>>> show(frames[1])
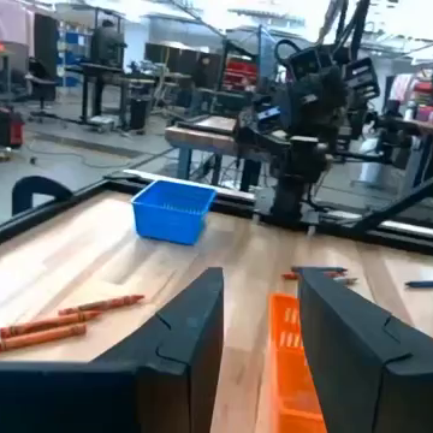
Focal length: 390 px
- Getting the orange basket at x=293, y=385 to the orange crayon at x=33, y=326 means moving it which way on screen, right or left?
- Left.
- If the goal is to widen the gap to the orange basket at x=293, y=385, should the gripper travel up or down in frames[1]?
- Up.
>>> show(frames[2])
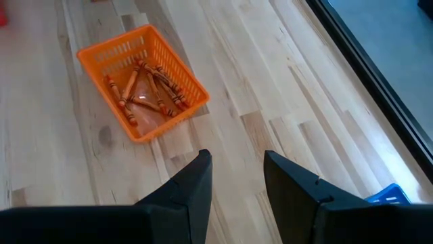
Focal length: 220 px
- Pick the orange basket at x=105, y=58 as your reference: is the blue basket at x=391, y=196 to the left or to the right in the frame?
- Right.
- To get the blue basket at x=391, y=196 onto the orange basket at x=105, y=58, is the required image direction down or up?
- Up.
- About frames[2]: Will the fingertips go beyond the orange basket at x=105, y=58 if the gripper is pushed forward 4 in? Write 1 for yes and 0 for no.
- 0
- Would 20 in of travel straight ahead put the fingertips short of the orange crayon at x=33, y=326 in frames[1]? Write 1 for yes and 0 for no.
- 0
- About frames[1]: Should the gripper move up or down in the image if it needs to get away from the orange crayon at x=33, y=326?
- Up.
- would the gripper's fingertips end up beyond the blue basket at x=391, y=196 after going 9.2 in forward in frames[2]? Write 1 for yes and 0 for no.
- 1
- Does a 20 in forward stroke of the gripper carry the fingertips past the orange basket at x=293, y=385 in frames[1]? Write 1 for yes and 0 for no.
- 1
